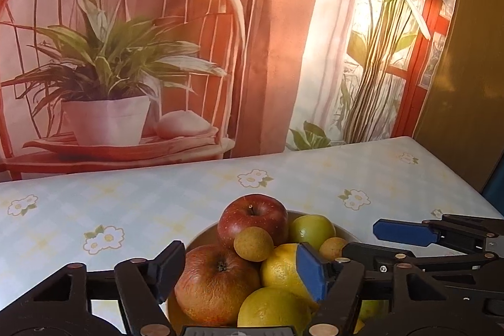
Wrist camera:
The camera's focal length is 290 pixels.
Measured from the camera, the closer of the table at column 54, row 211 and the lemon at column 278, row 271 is the lemon.
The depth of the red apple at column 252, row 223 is 0.224 metres.
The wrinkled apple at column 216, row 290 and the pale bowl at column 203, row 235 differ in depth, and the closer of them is the wrinkled apple.
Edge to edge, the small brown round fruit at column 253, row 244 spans 0.029 metres.
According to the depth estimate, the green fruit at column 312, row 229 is 0.241 metres from the camera.
